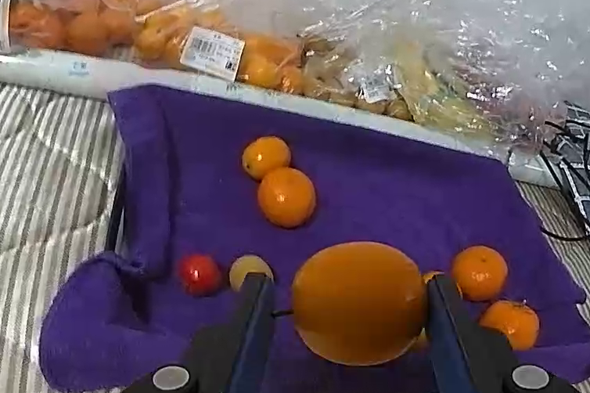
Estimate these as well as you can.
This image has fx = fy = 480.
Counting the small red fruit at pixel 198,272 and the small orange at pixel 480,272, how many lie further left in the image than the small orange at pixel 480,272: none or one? One.
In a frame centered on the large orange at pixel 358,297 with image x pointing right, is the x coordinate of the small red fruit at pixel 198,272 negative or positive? Negative.
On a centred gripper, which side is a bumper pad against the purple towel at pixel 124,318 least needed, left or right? Right.
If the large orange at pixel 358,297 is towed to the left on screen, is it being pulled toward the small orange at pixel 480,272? No.
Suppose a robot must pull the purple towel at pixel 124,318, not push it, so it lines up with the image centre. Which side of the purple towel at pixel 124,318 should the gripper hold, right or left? Right.
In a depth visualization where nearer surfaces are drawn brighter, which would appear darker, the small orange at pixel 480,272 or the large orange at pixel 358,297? The small orange.
